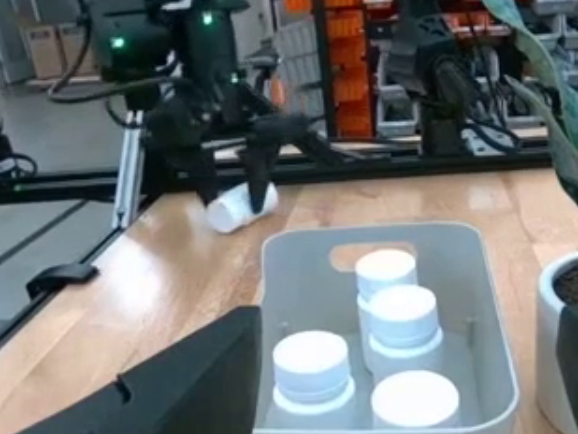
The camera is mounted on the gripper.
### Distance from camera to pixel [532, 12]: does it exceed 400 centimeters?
no

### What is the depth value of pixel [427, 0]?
66.5 centimeters

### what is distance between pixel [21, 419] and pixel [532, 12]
208.4 centimeters

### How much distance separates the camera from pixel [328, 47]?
259.5 centimeters

